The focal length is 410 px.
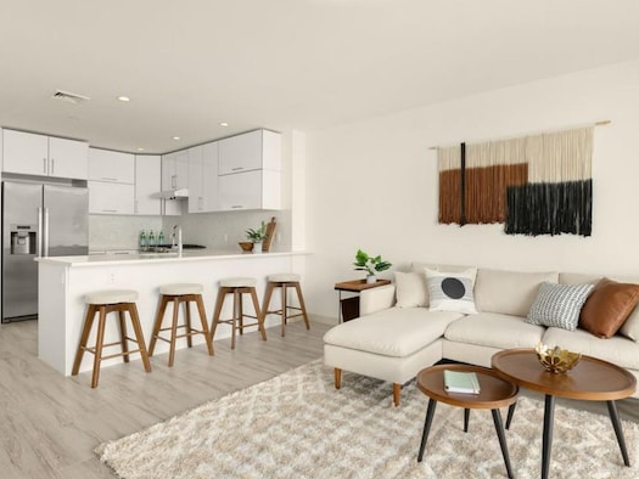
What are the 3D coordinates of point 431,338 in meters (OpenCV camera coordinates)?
(0.83, 0.73, 2.96)

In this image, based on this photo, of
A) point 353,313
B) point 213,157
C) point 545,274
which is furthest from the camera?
point 213,157

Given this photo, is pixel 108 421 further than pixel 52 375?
No

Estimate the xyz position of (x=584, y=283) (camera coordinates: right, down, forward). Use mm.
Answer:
(2055, 344, 3024)

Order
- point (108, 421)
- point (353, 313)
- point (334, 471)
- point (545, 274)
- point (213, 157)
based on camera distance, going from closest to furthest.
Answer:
point (334, 471), point (108, 421), point (545, 274), point (353, 313), point (213, 157)

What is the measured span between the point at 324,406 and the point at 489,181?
8.26 feet

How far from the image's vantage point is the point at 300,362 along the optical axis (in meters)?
3.62

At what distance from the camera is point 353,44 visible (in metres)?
2.86

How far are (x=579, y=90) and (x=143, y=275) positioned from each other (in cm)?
417

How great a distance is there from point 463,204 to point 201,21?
2.73 m

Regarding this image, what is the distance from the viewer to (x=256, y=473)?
197 cm

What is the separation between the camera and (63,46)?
3.00 meters

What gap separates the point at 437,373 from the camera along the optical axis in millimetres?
2193

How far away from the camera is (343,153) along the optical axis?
4969 mm

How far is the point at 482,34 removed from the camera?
2.67 meters

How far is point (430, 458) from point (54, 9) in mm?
3301

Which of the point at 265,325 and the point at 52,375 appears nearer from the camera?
the point at 52,375

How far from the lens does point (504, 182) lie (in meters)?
3.65

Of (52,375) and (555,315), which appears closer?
(555,315)

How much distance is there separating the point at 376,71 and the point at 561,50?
1387mm

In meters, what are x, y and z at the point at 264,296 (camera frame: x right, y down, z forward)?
(-0.64, 0.67, 4.86)

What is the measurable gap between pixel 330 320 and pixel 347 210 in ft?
4.56

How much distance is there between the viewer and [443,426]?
2.35 metres
